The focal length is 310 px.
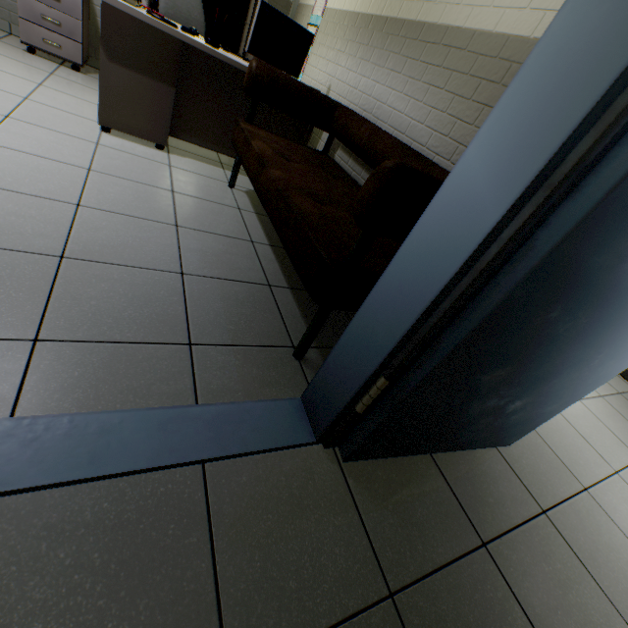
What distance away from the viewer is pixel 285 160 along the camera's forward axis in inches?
84.4

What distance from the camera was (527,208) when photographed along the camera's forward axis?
0.67 metres

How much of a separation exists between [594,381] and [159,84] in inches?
133

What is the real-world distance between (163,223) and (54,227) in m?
0.55

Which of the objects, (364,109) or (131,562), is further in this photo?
(364,109)

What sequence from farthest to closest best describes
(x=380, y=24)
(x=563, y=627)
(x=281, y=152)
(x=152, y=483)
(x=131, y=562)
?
(x=380, y=24) > (x=281, y=152) > (x=563, y=627) > (x=152, y=483) > (x=131, y=562)

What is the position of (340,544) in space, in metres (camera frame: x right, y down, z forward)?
(0.09, 0.73, 1.00)

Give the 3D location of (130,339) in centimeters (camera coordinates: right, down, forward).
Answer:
(-72, 10, 123)

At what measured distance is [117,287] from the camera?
140cm

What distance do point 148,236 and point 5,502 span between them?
137 cm

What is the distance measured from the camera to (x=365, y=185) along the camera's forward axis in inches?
41.7

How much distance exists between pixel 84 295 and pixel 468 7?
100 inches

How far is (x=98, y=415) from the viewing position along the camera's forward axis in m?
0.96

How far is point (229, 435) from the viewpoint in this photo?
1082 mm

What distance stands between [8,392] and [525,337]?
151 cm

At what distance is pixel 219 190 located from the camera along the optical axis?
2.67 m

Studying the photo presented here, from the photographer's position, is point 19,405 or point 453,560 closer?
point 19,405

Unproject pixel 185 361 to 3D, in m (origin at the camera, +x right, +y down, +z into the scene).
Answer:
(-0.51, 0.19, 1.26)

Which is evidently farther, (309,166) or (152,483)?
(309,166)

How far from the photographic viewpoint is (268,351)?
150 cm

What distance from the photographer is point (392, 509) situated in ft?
3.82

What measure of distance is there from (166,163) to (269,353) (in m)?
2.11

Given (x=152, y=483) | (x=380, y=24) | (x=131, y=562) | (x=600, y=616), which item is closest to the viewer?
(x=131, y=562)
